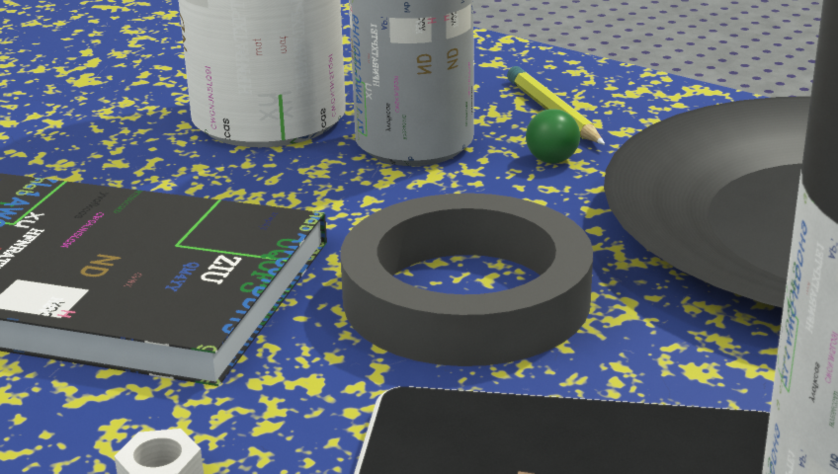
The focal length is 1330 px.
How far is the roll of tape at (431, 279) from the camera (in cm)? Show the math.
Real size ≈ 10.3 cm
Endpoints: (342, 279), (591, 279)
Apparent size = 591 - 342 = 249 px
Distance from the camera = focal length · real size / apparent size = 1330 · 10.3 / 249 = 55.0 cm
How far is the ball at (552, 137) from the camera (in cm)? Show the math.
Real size ≈ 2.7 cm
Endpoints: (552, 109), (552, 162)
Apparent size = 162 - 109 = 53 px
Distance from the camera = focal length · real size / apparent size = 1330 · 2.7 / 53 = 67.8 cm
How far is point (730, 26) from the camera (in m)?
3.34
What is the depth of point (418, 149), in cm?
68.4
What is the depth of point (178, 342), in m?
0.52
